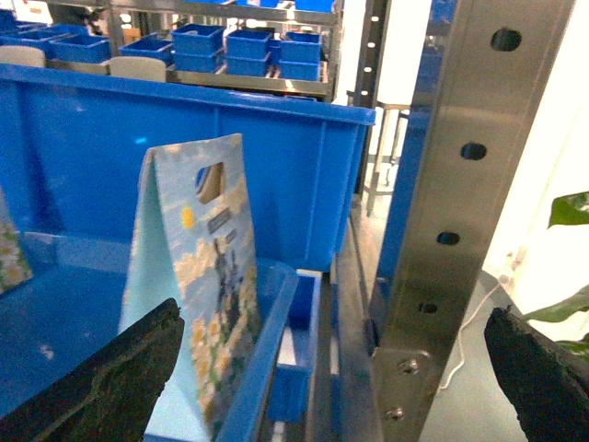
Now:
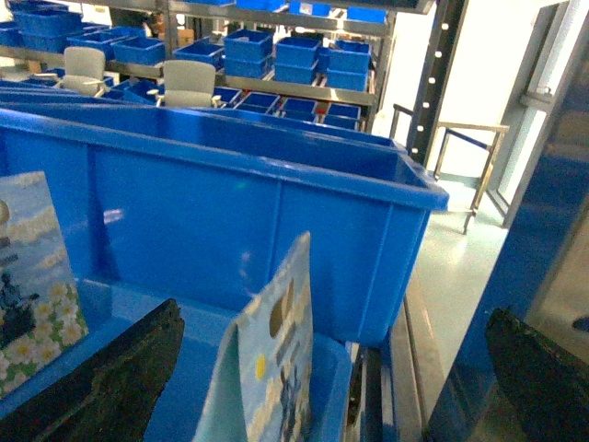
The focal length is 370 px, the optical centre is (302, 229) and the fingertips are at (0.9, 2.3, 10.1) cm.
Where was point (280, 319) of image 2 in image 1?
[210, 194]
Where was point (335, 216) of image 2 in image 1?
[273, 140]
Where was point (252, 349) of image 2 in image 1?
[175, 193]
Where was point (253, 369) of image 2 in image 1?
[178, 213]
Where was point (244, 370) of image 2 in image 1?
[166, 204]
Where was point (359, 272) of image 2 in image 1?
[300, 194]
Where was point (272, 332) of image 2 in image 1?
[201, 199]
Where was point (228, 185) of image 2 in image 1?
[167, 117]
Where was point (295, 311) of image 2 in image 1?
[229, 199]
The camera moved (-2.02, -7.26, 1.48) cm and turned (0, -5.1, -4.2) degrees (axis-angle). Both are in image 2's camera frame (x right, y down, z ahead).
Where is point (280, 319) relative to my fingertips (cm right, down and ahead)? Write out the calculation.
Same point in image 1: (210, 194)
Lens distortion: small
Without the rotation = (210, 194) rotated by (0, 5.1, 4.2) degrees = (247, 189)
Disparity in y = 189 - 319 = -130 px
Pixels from centre = 189 - 229 = -40 px
Depth = (focal length * move down - pixels from centre * move ahead) / disparity = (370 * (-7.26) - (-40) * 1.48) / (-130) = (-2686.2 - (-59.2)) / (-130) = -2627 / (-130) = 20.2 cm
Right of the camera = (x - centre x) * depth / focal length = (280 - 302) * 20.2 / 370 = -1.2 cm
Down from the camera = (y - centre y) * depth / focal length = (319 - 229) * 20.2 / 370 = 4.9 cm
From the fingertips = (right, down, depth) - fingertips = (-1.2, 4.9, 20.2) - (0.9, 2.3, 10.1) = (-2.1, 2.6, 10.1) cm
Between the fingers? no
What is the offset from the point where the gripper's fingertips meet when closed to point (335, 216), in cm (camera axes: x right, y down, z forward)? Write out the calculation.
Same point in image 1: (273, 140)
Lens distortion: small
Without the rotation = (273, 140) rotated by (0, 5.1, 4.2) degrees = (313, 140)
Disparity in y = 140 - 216 = -76 px
Pixels from centre = 140 - 229 = -89 px
Depth = (focal length * move down - pixels from centre * move ahead) / disparity = (370 * (-7.26) - (-89) * 1.48) / (-76) = (-2686.2 - (-131.72)) / (-76) = -2554.48 / (-76) = 33.6 cm
Right of the camera = (x - centre x) * depth / focal length = (335 - 302) * 33.6 / 370 = 3.0 cm
Down from the camera = (y - centre y) * depth / focal length = (216 - 229) * 33.6 / 370 = -1.2 cm
From the fingertips = (right, down, depth) - fingertips = (3.0, -1.2, 33.6) - (0.9, 2.3, 10.1) = (2.1, -3.5, 23.5) cm
Between the fingers? no
